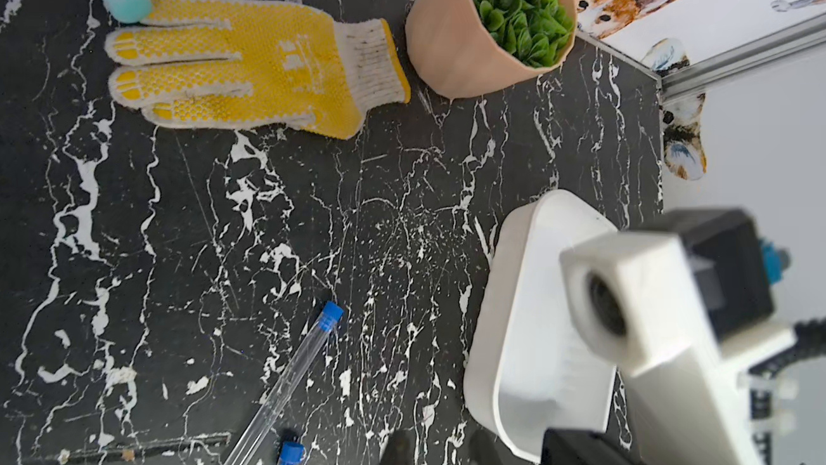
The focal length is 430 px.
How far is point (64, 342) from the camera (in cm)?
27.0
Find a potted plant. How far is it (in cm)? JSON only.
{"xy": [464, 64], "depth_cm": 37.5}
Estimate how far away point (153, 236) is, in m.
0.302
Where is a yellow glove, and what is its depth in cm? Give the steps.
Position in the image: (241, 64)
Opposite edges: (251, 126), (265, 0)
Apparent span = √((265 - 251)² + (126 - 0)²) = 127 px
Physical span ≈ 10.3 cm
Depth = focal length × physical span / apparent span = 430 × 10.3 / 127 = 34.9 cm
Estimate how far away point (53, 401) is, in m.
0.264
